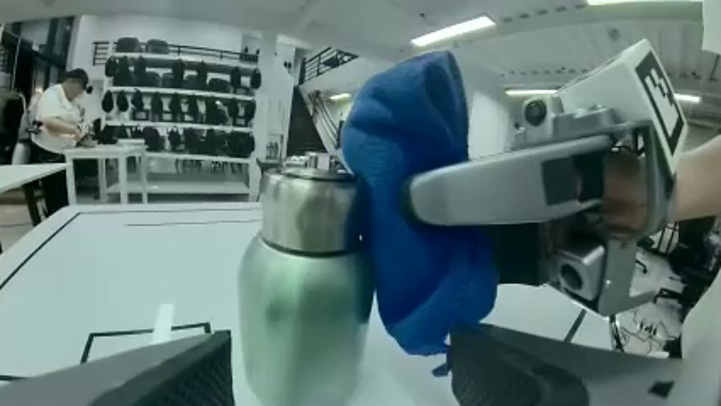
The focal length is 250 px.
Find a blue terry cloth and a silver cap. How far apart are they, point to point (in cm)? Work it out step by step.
Blue terry cloth: pixel (408, 124), depth ~ 12.1 cm
Silver cap: pixel (309, 203), depth ~ 10.6 cm
Gap in the image plane ~ 6.0 cm
Depth gap = 12.1 - 10.6 = 1.5 cm
Straight-line distance = sqrt(gap in the image plane**2 + depth gap**2) = sqrt(6.0**2 + 1.5**2) = 6.2 cm
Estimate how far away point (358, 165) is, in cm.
13.2
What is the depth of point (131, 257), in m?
0.242
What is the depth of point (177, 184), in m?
3.203
